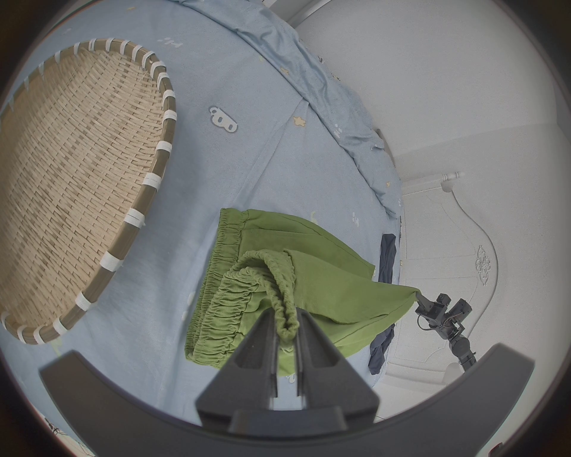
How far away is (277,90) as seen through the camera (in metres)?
0.280

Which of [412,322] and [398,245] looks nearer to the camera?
[412,322]

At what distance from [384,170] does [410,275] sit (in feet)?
2.258

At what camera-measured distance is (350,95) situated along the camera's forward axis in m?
0.471

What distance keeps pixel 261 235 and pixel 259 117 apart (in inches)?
8.26

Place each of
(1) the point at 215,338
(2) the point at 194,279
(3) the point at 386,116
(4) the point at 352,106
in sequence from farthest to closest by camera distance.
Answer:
(3) the point at 386,116 → (4) the point at 352,106 → (2) the point at 194,279 → (1) the point at 215,338

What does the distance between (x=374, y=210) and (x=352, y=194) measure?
0.211m

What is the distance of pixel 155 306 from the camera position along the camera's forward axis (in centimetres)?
11.4

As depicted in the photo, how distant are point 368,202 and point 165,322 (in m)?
0.637

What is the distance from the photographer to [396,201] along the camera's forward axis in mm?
696

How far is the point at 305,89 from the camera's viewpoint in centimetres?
33.4

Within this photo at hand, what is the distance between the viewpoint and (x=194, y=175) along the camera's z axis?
6.25 inches

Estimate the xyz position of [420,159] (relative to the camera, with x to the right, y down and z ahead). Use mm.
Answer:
(1305, -675, 1119)

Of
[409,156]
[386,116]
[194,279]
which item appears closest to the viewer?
[194,279]

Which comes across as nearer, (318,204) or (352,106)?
(318,204)

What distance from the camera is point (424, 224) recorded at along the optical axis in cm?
84.6

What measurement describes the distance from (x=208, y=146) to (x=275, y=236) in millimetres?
148

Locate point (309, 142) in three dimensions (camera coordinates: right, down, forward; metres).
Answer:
(0.056, -0.200, 0.325)

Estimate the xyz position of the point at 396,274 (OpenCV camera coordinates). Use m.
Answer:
(0.663, 0.273, 0.776)

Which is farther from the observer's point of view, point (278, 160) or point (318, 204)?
point (318, 204)

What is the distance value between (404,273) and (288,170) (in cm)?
102.9

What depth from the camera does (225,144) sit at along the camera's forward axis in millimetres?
189

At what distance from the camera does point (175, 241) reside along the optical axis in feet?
0.452
